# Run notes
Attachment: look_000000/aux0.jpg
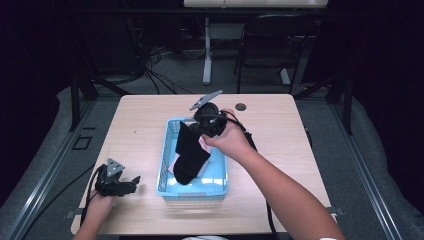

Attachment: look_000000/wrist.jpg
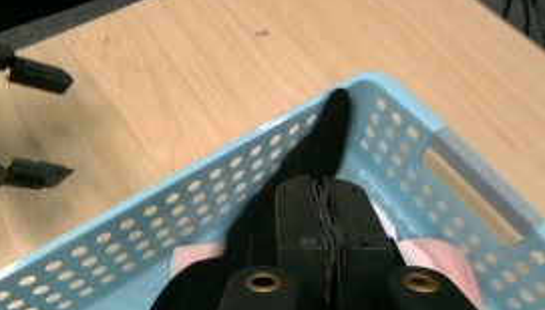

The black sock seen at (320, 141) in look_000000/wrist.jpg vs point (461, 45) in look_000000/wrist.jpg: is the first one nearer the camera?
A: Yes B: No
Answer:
A
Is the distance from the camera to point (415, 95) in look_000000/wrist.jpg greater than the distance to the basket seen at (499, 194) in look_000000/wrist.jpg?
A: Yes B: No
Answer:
A
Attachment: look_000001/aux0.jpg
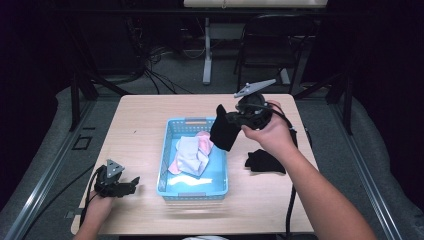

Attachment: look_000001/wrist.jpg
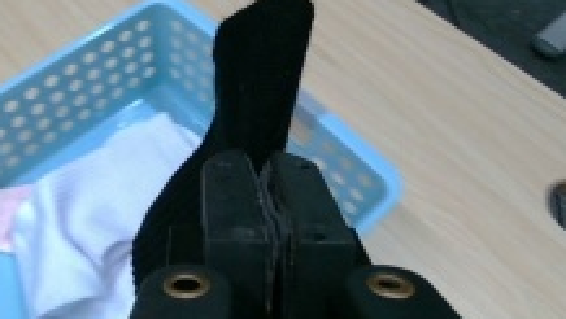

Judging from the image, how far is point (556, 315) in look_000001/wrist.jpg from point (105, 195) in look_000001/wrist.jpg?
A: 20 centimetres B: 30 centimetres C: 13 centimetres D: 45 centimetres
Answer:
B
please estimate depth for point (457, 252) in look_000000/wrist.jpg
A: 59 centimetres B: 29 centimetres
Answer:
B
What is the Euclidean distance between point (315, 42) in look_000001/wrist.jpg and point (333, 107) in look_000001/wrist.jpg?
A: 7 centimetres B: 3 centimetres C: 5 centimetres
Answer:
A
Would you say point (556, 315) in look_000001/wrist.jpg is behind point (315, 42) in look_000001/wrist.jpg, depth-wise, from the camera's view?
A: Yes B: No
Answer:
B
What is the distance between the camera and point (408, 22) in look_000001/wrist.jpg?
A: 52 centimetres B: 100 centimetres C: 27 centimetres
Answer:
A
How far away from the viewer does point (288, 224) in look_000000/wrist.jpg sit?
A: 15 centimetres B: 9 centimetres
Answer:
B
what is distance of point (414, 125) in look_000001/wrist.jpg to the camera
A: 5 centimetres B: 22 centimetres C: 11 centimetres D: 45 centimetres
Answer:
D
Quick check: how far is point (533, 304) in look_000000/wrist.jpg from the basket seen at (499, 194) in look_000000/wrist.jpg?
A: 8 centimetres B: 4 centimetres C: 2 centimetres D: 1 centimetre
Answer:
A
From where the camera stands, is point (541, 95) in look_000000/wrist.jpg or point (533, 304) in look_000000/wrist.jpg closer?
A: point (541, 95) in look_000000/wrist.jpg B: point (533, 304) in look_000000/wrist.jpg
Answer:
B
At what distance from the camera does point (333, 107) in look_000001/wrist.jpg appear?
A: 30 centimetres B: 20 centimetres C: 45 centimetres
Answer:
C
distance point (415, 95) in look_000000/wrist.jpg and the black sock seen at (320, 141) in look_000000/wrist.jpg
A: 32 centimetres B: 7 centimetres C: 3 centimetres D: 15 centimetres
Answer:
D
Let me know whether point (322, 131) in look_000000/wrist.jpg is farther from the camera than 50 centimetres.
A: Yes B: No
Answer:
B
